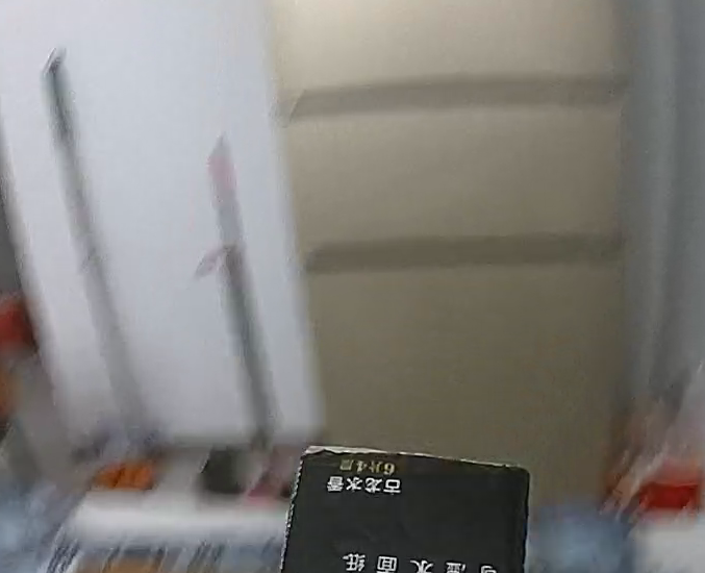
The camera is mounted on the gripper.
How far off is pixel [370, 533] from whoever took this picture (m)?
0.111 m
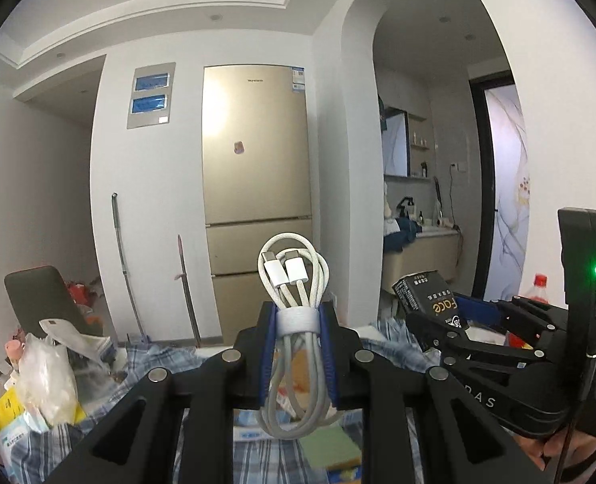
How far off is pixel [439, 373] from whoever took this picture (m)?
0.060 m
